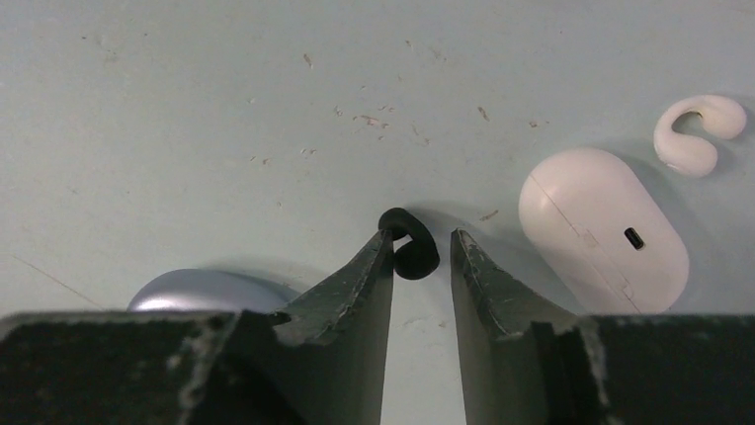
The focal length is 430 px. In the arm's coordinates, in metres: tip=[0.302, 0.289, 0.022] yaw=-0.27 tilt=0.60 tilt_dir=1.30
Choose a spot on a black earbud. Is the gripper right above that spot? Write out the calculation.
Black earbud: at (417, 256)
Where the gripper would land: (421, 233)
Gap right in the picture: about -0.002 m
Gap up in the picture: about -0.009 m
Picture right, in the arm's axes = (cos(yaw), sin(yaw)) = (cos(-0.27), sin(-0.27)) = (0.964, -0.267)
Picture up, in the arm's axes = (-sin(yaw), cos(yaw)) = (0.267, 0.964)
Move = gap right * picture right + gap up * picture up = -0.002 * (0.964, -0.267) + (-0.009) * (0.267, 0.964) = (-0.004, -0.008) m
New position = tip + move = (0.302, 0.289) + (-0.004, -0.008) = (0.298, 0.281) m
Distance to move = sqrt((-0.004)^2 + (-0.008)^2) = 0.009 m
Lined up (within 0.02 m)? 0.009 < 0.02, so yes
